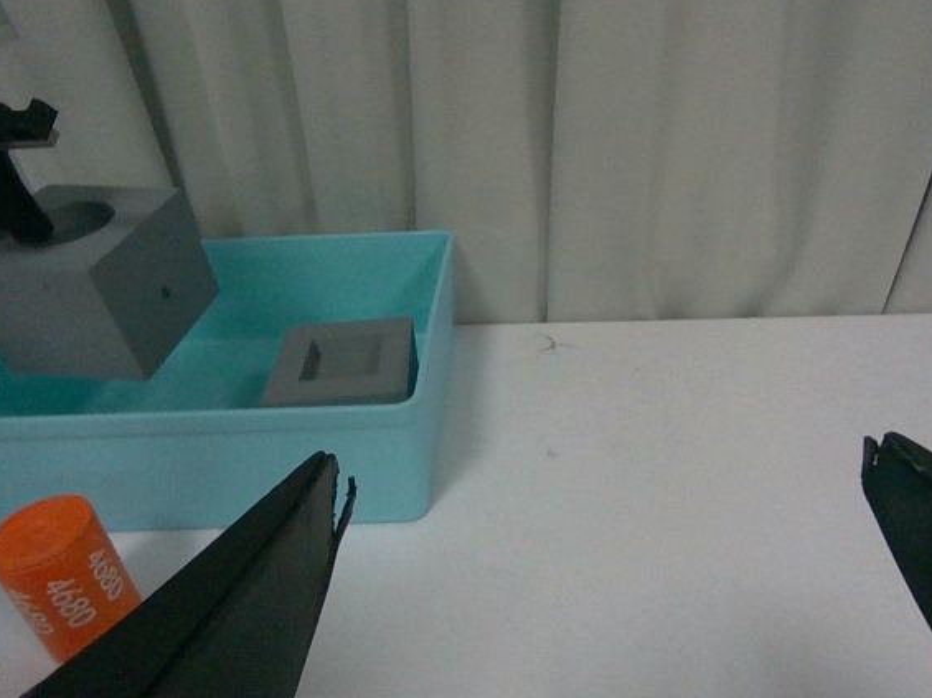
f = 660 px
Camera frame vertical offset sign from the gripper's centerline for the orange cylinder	down
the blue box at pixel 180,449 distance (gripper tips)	14 in
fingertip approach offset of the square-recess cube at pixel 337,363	12 in
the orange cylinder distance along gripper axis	5 in
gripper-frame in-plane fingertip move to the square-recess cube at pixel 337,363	5 in to the left, 7 in down
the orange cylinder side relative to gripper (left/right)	left
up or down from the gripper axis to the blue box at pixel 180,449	down
